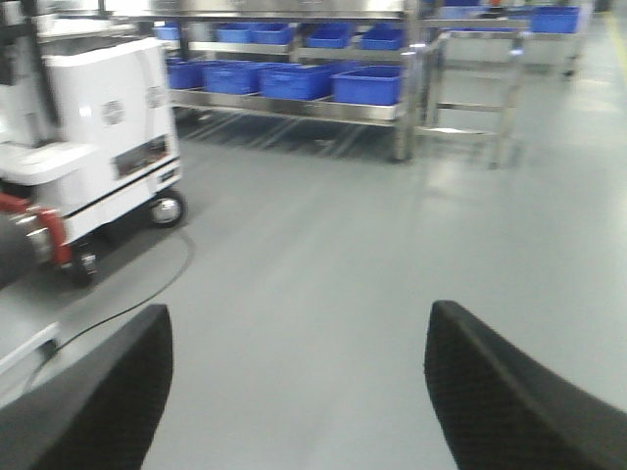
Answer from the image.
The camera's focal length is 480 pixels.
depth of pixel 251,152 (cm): 312.4
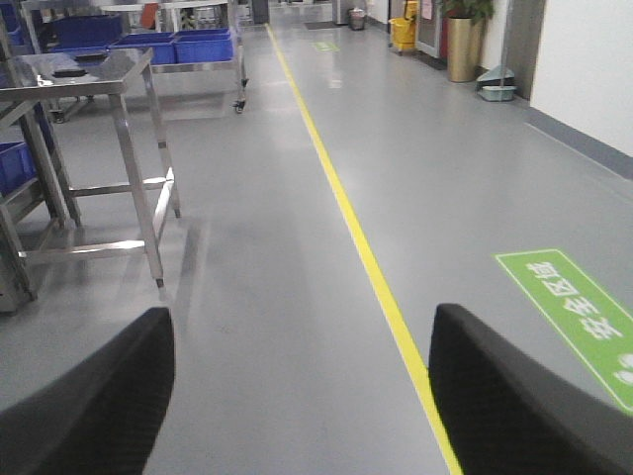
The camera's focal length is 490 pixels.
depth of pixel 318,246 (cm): 206.2
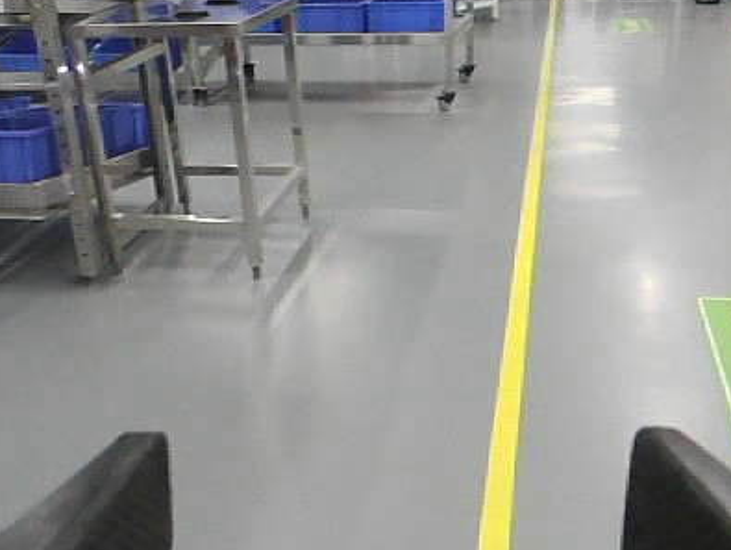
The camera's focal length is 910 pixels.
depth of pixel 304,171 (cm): 333.8
